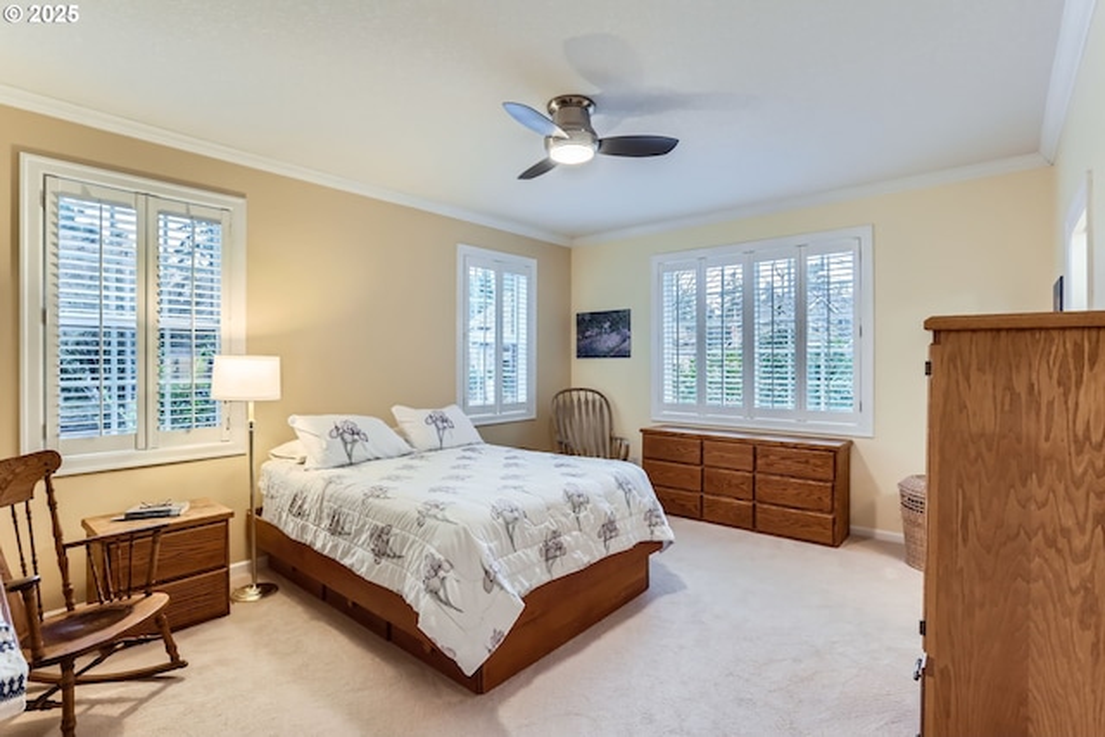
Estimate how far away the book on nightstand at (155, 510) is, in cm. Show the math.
Edges: (124, 512), (188, 508)
Real size ≈ 32.9 cm
Size in pixels = √((188 - 124)² + (512 - 508)²) = 64 px
Focal length ≈ 530 px
Distance from the camera = focal length · real size / size in pixels = 530 · 32.9 / 64 = 272.5 cm
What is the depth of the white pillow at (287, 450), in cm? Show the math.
Edges: (270, 450), (305, 458)
Real size ≈ 23.2 cm
Size in pixels = √((305 - 270)² + (458 - 450)²) = 36 px
Distance from the camera = focal length · real size / size in pixels = 530 · 23.2 / 36 = 341.6 cm
